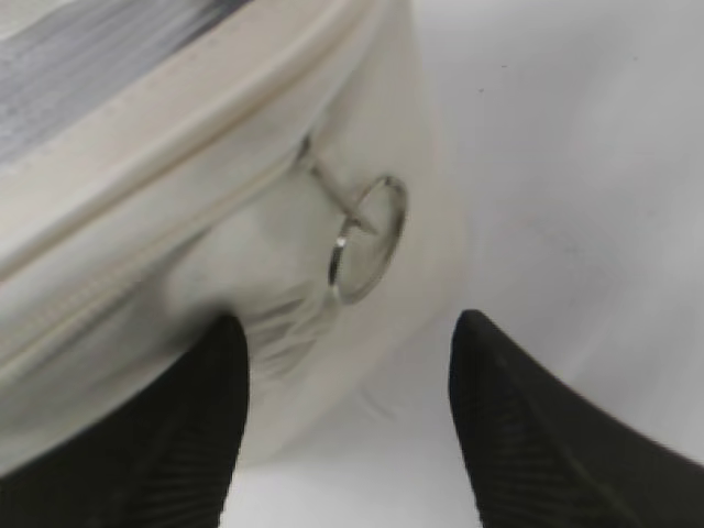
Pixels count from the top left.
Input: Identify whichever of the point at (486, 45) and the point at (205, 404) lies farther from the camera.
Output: It would be the point at (486, 45).
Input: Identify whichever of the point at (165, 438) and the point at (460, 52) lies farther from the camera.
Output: It would be the point at (460, 52).
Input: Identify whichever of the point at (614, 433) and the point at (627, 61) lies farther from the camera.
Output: It would be the point at (627, 61).
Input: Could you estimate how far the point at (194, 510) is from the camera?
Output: Depth: 3.4 inches.
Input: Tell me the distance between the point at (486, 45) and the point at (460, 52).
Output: Estimated: 0.5 inches.
